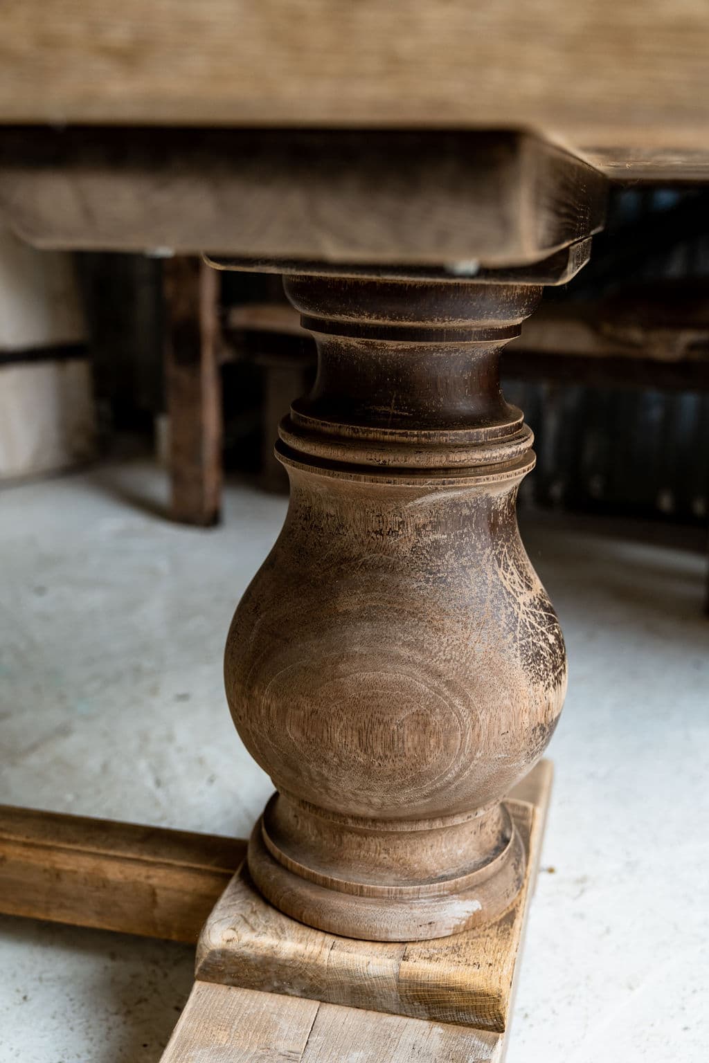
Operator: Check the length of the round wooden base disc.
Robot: Roughly 7.3in at its longest.
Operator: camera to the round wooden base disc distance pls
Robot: Estimated at 43.2in.
